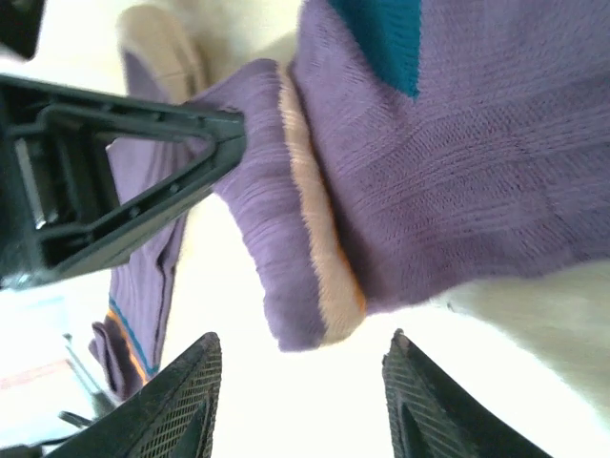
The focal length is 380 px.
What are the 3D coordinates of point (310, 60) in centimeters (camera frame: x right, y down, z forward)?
(0.2, -5.5, 12.4)

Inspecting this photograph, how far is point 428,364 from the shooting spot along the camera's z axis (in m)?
0.079

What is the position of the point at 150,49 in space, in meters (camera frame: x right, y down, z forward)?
(-0.070, -0.082, 0.172)

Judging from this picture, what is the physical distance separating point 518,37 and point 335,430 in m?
0.151

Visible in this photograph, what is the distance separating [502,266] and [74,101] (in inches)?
5.38

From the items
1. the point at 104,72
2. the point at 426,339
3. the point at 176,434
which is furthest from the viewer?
the point at 104,72

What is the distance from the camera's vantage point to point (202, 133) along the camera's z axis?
0.421ft

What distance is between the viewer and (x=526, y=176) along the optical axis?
90 mm

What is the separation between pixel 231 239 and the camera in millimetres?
194

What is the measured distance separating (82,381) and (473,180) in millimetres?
699

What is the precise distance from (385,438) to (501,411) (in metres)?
0.049

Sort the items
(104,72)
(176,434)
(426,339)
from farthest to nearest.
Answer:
(104,72) → (426,339) → (176,434)

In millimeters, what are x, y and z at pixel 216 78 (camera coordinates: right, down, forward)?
(-42, -72, 182)

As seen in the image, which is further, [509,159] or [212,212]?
[212,212]

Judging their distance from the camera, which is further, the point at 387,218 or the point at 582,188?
the point at 387,218

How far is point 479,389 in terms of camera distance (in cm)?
10.7

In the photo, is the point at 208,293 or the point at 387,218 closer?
the point at 387,218

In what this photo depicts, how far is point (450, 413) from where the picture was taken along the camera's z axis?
0.062 metres

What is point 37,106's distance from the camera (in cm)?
11.7

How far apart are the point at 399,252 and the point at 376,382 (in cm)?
5.3

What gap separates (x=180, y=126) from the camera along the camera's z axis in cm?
12.9

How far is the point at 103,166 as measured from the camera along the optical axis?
0.461 ft

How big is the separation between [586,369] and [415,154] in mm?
68
